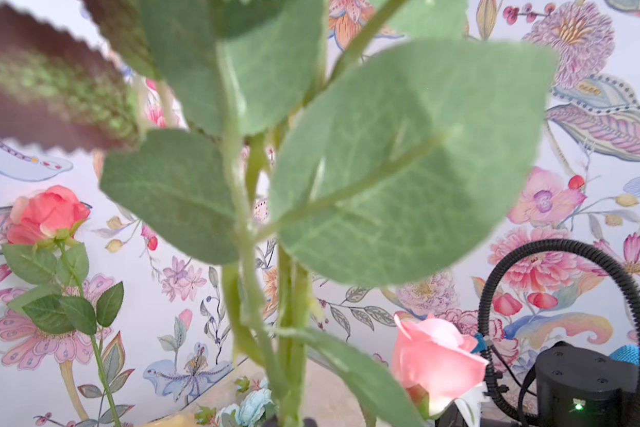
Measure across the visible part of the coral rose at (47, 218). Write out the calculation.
Physical size ≈ 5.1 cm
Edges: (42, 192), (51, 239)
Size in the image = sqrt((51 - 42)^2 + (239 - 192)^2) = 48 px
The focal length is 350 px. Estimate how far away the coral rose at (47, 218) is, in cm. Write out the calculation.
Distance = focal length * physical size / size in the image = 350 * 5.1 / 48 = 37.2 cm
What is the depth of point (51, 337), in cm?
47.4
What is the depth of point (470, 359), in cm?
20.1
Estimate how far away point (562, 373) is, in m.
0.28
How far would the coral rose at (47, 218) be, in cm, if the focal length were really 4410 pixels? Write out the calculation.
Distance = focal length * physical size / size in the image = 4410 * 5.1 / 48 = 468.6 cm
